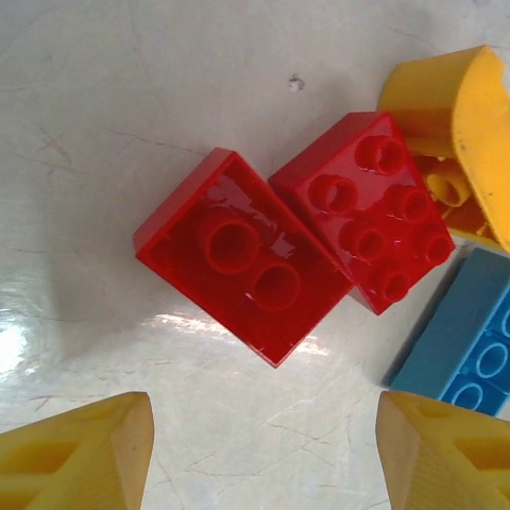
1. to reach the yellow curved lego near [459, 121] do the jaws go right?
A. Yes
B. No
A
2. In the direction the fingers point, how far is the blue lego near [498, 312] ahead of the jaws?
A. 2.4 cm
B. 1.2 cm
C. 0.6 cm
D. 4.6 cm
D
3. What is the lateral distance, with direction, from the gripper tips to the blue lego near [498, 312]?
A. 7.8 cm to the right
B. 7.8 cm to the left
A
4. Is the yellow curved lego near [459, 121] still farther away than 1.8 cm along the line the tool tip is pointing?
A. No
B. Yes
B
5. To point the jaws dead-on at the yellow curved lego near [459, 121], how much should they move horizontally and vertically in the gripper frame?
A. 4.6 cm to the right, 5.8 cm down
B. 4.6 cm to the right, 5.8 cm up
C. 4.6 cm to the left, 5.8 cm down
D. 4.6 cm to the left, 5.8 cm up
B
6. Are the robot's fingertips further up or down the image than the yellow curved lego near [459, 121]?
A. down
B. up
A
